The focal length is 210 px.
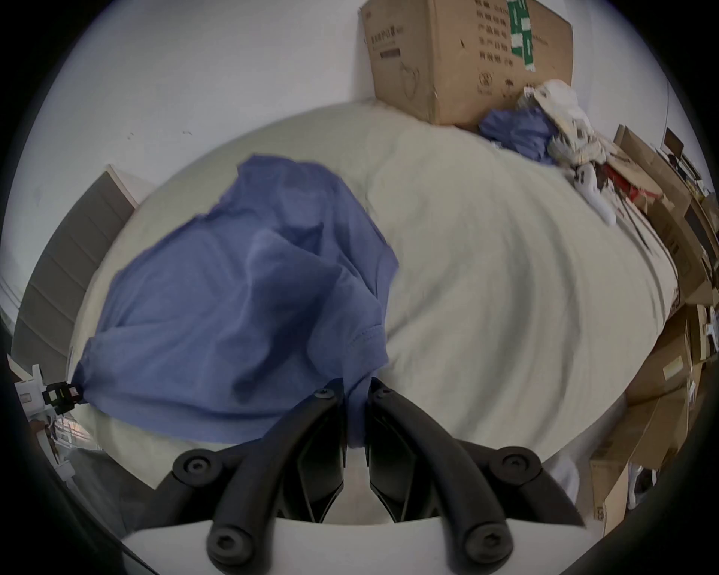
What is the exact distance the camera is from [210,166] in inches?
20.66

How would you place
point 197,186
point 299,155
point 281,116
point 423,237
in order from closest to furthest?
point 423,237 → point 299,155 → point 197,186 → point 281,116

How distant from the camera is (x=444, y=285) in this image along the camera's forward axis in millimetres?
168

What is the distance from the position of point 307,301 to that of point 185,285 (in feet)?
0.622

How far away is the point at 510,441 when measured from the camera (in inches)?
3.71

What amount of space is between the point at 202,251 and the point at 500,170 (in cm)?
46.1

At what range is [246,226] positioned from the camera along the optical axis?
246 mm

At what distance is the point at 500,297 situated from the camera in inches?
6.03

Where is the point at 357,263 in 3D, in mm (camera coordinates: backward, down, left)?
(-184, -21, 2)

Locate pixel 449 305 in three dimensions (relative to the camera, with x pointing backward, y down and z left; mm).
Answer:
(-158, 14, -71)

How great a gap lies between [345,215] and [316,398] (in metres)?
0.182

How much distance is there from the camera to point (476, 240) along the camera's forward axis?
7.41 inches

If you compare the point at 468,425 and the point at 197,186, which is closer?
the point at 468,425

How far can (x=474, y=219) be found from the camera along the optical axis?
20.4 cm

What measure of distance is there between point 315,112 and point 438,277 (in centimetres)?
90.5

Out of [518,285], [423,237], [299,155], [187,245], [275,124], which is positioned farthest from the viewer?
[275,124]

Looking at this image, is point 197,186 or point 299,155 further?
point 197,186

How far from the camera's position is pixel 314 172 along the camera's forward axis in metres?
0.269

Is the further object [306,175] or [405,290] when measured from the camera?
[306,175]

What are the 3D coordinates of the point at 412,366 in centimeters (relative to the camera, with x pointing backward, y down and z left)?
(-13.8, 5.4, -3.6)

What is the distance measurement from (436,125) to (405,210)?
1.246 feet

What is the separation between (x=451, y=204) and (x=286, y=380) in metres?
0.245

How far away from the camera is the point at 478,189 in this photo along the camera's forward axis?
23.3cm
